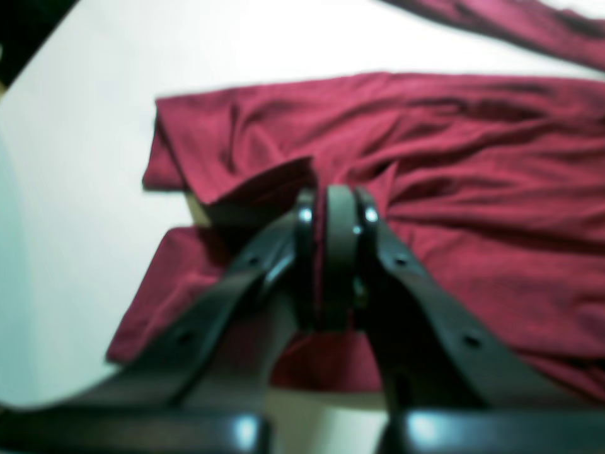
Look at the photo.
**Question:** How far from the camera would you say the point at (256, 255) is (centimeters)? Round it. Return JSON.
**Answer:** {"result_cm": 9}

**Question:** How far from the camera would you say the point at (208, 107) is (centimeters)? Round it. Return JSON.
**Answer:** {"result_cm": 30}

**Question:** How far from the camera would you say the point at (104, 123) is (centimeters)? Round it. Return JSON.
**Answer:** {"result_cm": 31}

